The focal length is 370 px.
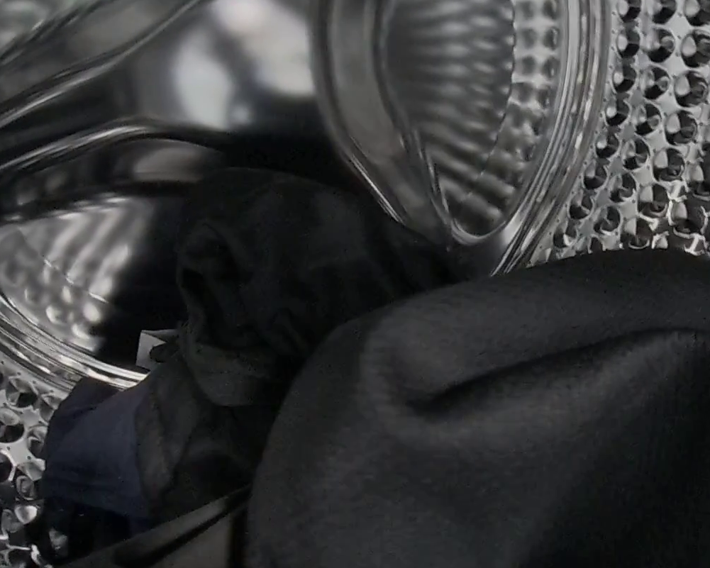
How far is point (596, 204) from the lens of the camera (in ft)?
0.79

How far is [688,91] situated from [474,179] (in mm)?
167

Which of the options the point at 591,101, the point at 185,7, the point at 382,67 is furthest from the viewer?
the point at 591,101

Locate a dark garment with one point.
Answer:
(576, 493)

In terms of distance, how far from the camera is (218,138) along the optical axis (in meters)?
0.19

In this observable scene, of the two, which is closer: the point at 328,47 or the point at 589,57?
the point at 328,47

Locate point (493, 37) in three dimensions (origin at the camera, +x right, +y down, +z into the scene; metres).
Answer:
(0.088, -0.179, 0.222)

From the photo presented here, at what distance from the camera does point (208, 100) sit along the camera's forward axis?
173 mm

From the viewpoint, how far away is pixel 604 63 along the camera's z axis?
0.694 feet

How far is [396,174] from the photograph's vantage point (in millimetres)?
216

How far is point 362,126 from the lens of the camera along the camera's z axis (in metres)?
0.19

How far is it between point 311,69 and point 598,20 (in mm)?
220

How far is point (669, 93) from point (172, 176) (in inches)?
12.15

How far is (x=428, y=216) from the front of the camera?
245 millimetres

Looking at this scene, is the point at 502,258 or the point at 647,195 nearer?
the point at 647,195

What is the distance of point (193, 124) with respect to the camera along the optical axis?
179 mm

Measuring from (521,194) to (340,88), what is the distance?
0.19 m

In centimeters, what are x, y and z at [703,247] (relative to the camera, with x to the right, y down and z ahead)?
(21.1, -2.6, 16.1)
